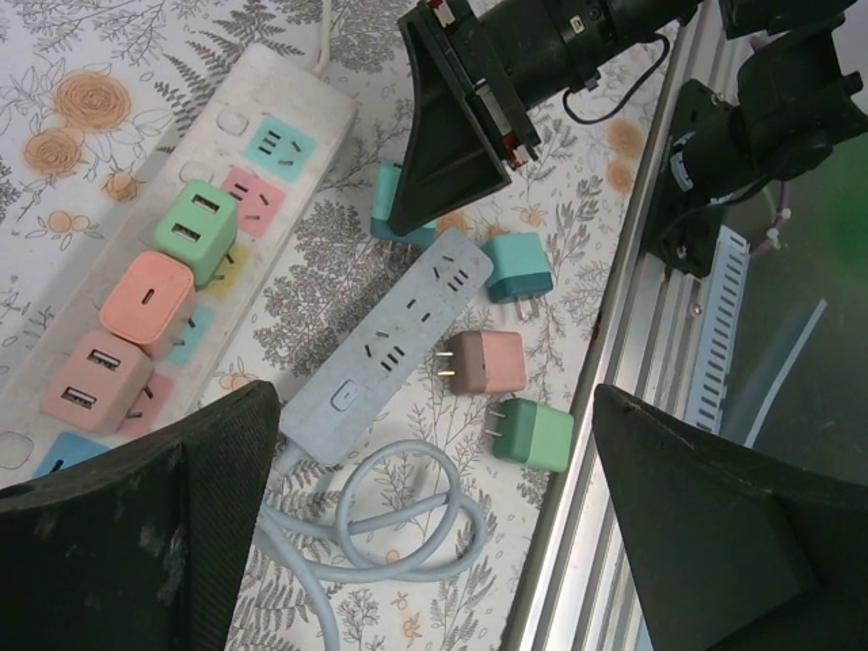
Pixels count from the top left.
Camera distance of the blue-grey strip at pixel [393, 339]?

approximately 32.7 cm

The white socket strip at pixel [290, 82] or the green plug at pixel [197, 231]: which one is nearer the camera?

the green plug

Would you mind estimating how wide the green plug at pixel [197, 231] is?

approximately 3.6 cm

